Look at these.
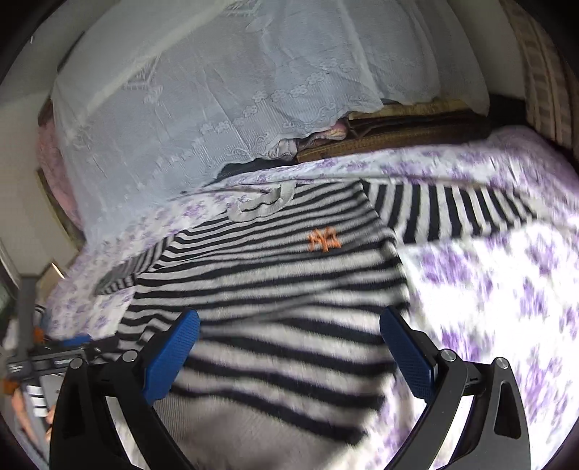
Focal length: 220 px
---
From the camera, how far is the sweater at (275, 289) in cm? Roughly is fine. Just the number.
26

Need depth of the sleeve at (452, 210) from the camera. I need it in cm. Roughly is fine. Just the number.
26

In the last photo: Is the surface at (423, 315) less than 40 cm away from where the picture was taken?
yep

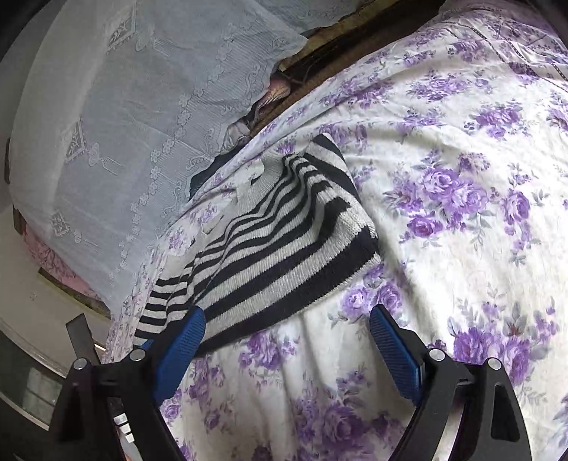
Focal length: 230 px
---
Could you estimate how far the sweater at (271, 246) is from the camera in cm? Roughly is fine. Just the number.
20

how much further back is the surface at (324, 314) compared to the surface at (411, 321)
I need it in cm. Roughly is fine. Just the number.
4

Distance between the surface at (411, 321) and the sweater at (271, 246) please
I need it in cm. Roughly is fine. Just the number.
13

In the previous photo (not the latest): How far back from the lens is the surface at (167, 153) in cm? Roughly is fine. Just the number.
71

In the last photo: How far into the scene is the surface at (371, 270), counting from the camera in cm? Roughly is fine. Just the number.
13

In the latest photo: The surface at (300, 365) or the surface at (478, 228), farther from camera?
surface at (300, 365)

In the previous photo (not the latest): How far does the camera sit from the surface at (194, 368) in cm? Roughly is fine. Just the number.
18

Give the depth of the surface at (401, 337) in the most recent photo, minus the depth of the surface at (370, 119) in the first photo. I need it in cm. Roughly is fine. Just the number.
-49

